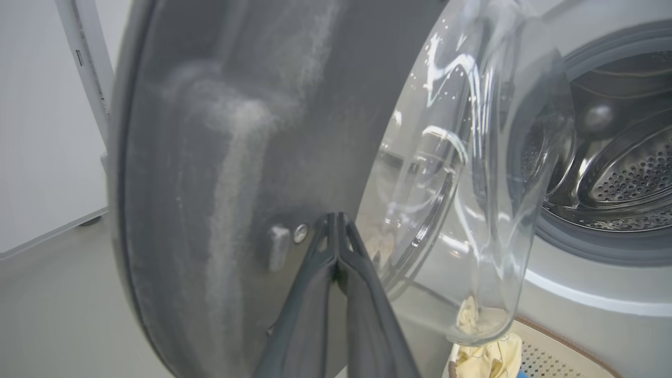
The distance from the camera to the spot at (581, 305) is 40.8 cm.
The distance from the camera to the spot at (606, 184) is 37.0 cm.
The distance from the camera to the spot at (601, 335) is 40.2 cm.
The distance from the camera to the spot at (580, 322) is 41.9 cm.
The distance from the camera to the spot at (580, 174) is 38.8 cm.
